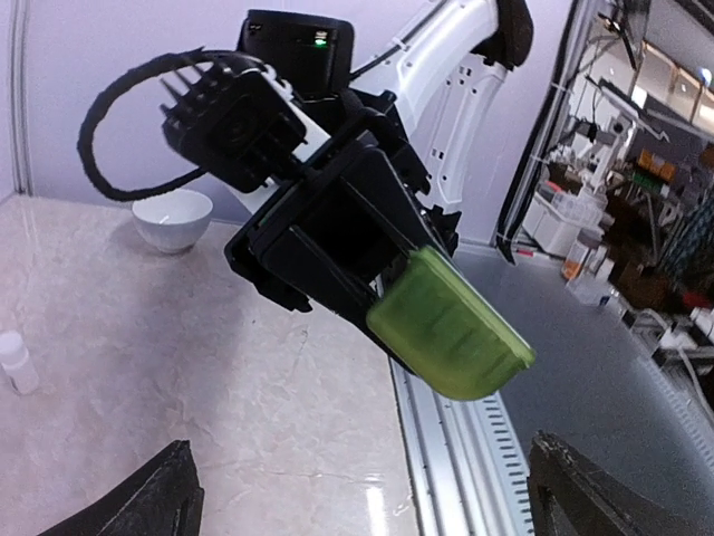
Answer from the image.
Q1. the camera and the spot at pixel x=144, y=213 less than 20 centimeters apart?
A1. No

